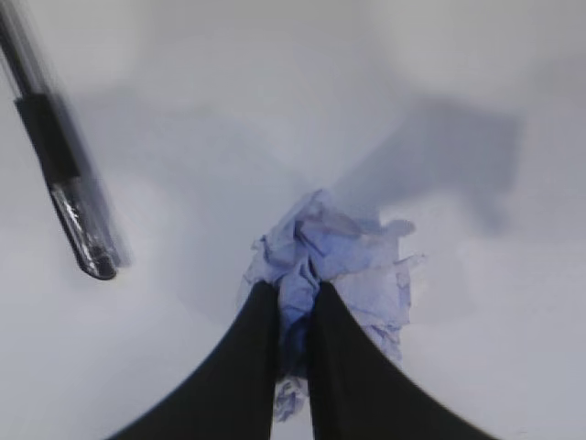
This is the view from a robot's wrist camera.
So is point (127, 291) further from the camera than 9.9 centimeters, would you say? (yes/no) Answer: Yes.
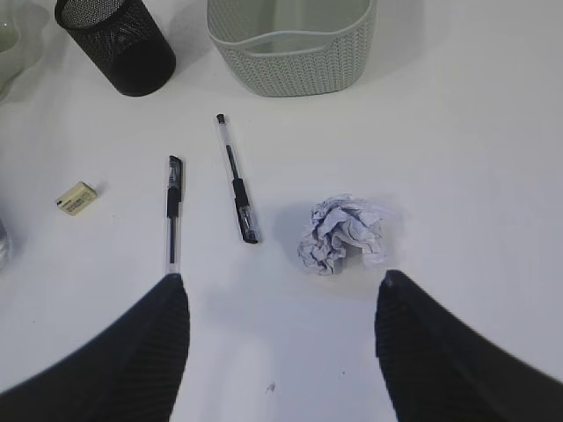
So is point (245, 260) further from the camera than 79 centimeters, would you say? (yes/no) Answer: No.
